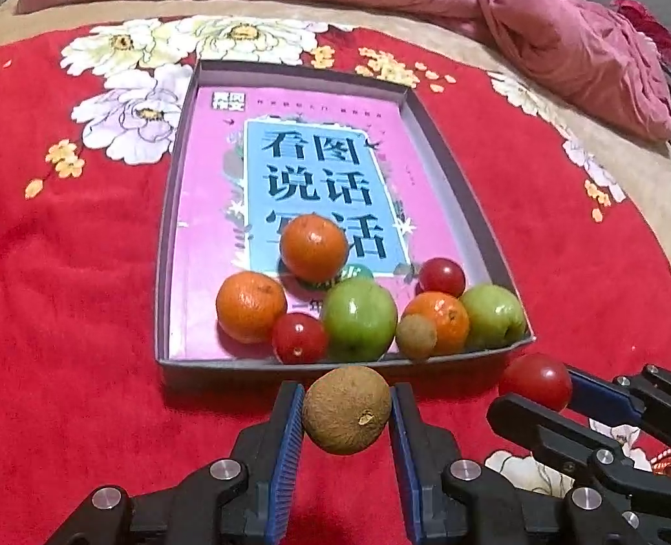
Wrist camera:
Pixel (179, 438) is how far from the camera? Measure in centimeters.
18.1
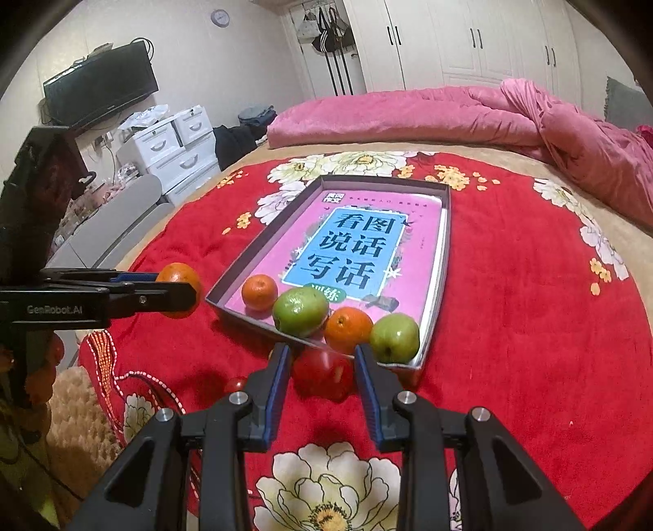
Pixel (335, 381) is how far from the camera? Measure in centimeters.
18.3
